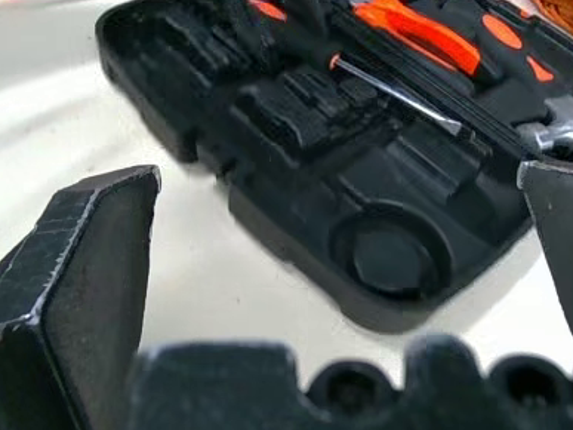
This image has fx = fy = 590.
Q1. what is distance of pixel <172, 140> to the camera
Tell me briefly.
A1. 29.1 cm or so.

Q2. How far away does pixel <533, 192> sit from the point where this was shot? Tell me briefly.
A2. Around 9.8 cm.

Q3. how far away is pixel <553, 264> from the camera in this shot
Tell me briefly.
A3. It's roughly 9.3 cm from the lens.

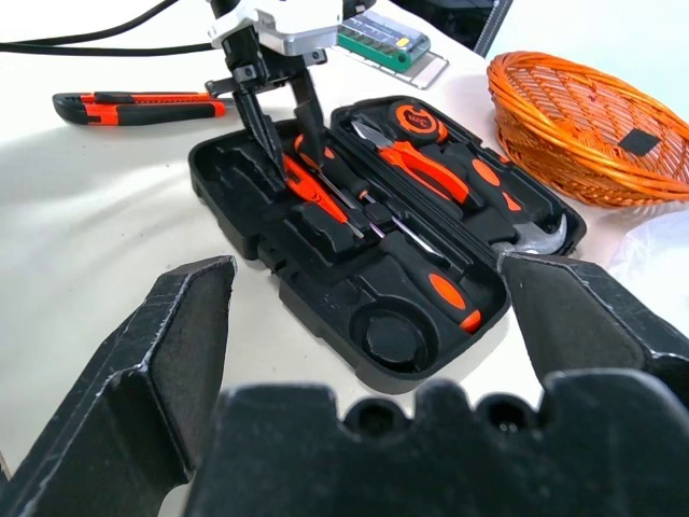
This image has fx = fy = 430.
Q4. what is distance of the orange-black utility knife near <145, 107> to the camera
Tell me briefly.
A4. 35.6 cm or so.

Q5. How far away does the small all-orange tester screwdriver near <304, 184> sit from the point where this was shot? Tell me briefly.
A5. Around 33.2 cm.

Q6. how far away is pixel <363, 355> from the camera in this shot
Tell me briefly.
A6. It's roughly 24.3 cm from the lens.

